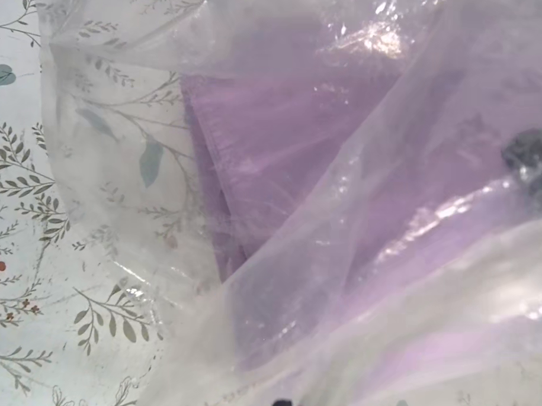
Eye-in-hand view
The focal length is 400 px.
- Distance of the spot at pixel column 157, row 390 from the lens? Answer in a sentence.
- From the viewpoint of this photo, the spot at pixel column 157, row 390 is 9.3 in away.
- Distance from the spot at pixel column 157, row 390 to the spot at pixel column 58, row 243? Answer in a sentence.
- The distance separating the spot at pixel column 58, row 243 and the spot at pixel column 157, row 390 is roughly 4.4 in.
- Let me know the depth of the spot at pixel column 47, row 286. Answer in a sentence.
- Relative to the camera, the spot at pixel column 47, row 286 sits at a depth of 10.3 in.
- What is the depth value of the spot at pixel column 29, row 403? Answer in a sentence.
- The distance from the camera to the spot at pixel column 29, row 403 comes out to 9.4 in.
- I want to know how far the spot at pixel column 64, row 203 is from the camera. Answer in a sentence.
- The scene depth at the spot at pixel column 64, row 203 is 11.0 in.
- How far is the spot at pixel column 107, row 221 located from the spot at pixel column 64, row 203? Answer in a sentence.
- The vector from the spot at pixel column 107, row 221 to the spot at pixel column 64, row 203 has a length of 1.2 in.
